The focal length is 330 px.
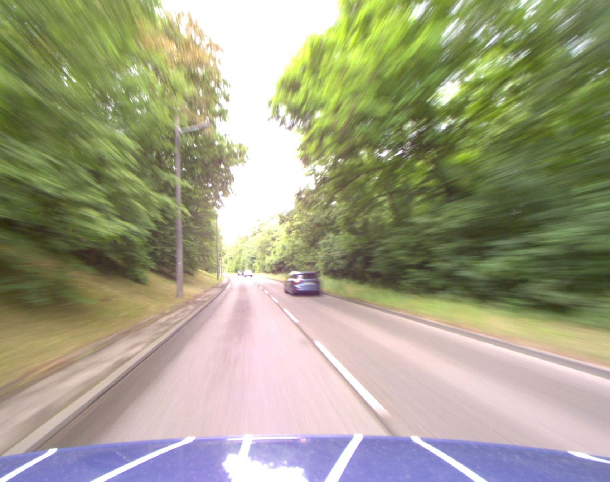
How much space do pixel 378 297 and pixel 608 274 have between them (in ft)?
22.2

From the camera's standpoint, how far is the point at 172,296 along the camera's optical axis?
15852 millimetres

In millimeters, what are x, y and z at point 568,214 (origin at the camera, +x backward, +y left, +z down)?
(-7772, -5201, -466)

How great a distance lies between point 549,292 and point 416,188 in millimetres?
7336

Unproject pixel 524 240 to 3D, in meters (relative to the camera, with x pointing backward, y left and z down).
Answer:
(-8.91, -5.11, 0.06)

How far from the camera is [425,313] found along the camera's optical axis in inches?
385

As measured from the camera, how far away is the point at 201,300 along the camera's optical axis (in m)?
16.3

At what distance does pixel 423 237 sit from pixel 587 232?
5065 mm

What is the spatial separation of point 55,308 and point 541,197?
38.2 ft

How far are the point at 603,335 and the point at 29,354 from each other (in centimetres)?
1038

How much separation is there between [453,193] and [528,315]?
615cm

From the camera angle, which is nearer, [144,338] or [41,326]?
[41,326]

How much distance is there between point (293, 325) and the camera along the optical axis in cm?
943

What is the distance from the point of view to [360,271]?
22.9m

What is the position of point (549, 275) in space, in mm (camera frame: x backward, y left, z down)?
(-8577, -5464, 865)

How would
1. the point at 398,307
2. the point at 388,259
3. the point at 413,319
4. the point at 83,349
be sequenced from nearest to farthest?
the point at 83,349 < the point at 413,319 < the point at 398,307 < the point at 388,259

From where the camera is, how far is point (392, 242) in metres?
12.9

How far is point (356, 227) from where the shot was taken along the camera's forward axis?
2085cm

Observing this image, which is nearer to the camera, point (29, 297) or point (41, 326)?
point (41, 326)

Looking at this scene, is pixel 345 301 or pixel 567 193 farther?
pixel 345 301

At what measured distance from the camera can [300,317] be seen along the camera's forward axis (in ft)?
35.9

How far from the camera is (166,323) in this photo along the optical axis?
9.34 metres

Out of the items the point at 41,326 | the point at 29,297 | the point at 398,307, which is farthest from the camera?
the point at 398,307
